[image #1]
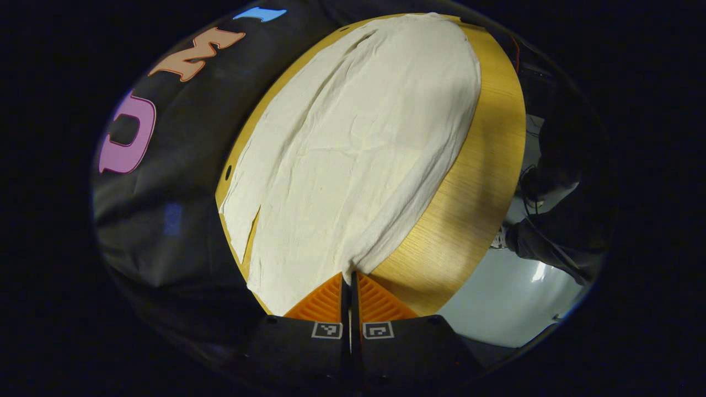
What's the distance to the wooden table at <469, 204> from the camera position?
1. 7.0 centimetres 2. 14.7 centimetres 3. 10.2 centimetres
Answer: 3
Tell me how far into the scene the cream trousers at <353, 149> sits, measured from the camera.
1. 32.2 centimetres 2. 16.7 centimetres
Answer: 2
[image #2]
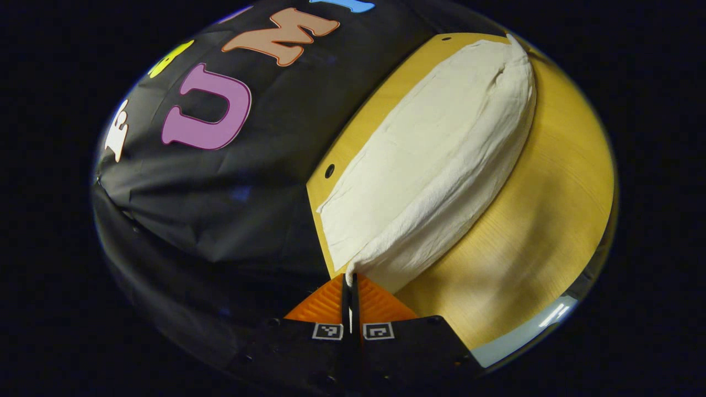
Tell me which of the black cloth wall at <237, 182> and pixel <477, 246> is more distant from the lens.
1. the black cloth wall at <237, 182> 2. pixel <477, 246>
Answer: 1
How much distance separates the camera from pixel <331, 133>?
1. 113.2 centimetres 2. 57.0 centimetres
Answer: 2
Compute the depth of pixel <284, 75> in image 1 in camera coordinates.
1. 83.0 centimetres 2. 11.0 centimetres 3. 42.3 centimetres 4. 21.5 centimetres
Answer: 3
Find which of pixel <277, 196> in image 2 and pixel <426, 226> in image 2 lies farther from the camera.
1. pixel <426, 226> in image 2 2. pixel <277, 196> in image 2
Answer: 2
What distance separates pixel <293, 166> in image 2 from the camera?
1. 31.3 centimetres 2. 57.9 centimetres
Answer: 2
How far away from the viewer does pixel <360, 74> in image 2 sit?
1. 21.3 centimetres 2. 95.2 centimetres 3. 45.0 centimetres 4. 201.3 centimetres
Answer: 3
